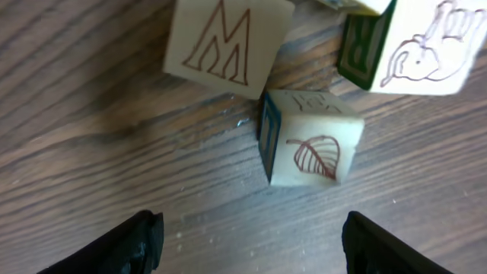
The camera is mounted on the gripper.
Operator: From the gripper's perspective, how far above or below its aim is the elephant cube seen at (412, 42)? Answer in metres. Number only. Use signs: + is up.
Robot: 0.066
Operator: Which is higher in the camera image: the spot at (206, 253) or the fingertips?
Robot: the fingertips
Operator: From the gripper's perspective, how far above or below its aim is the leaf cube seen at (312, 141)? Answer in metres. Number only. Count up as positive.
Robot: 0.033
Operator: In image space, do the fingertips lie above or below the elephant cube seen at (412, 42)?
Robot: below
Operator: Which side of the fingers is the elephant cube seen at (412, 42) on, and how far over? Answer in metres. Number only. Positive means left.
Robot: -0.051
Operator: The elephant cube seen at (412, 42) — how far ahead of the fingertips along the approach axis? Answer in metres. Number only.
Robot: 0.007
